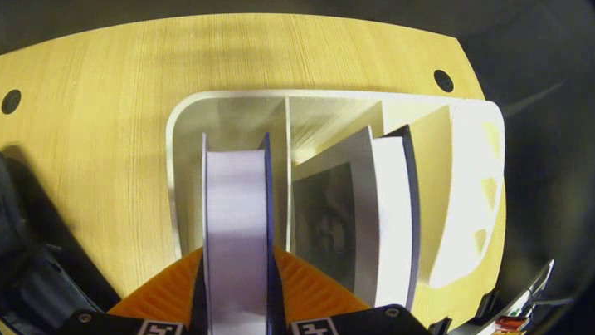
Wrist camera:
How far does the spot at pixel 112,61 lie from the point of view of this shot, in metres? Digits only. 0.324
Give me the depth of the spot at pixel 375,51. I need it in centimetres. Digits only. 43.3
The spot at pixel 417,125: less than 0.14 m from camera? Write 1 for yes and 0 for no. 0
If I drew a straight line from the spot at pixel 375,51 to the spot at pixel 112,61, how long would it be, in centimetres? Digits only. 46.5
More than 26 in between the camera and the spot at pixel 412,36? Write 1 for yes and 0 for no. 0
